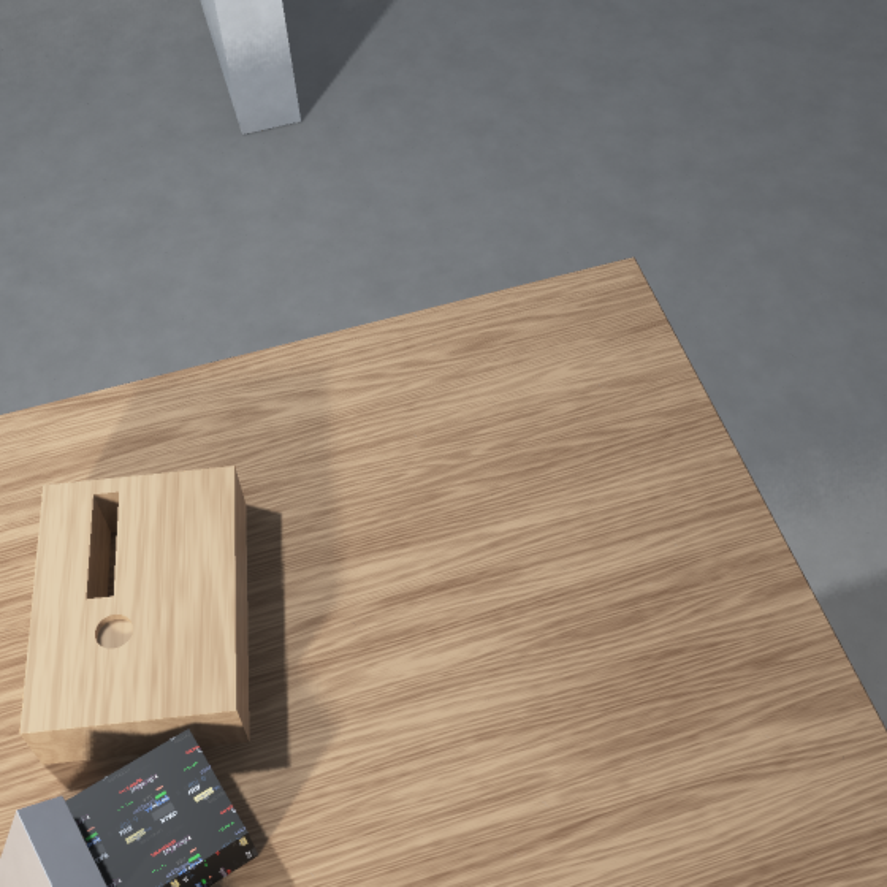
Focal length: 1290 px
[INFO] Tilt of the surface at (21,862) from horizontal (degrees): 61
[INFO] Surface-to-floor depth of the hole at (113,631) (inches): 0.3
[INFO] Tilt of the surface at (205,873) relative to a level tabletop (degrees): 90
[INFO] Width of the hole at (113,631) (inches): 1.1
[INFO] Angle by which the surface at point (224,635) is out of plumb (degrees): 90
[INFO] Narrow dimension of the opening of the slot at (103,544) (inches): 0.8
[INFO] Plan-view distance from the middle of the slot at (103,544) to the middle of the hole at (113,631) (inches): 3.1
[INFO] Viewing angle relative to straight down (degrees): 35
